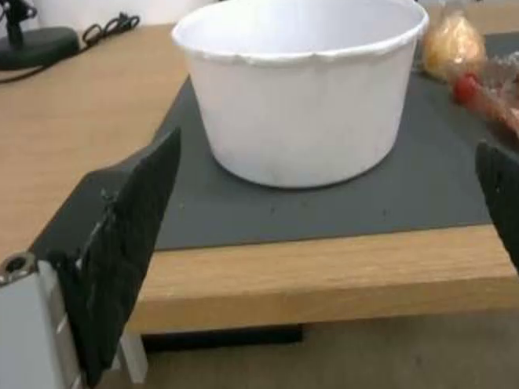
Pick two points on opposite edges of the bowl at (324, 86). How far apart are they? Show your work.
Real size ≈ 18.3 cm
Opposite edges: (195, 94), (408, 82)
Size in pixels = √((408 - 195)² + (94 - 82)²) = 213 px
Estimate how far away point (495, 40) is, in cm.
60.6
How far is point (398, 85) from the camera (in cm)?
31.8
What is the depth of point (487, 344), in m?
1.144
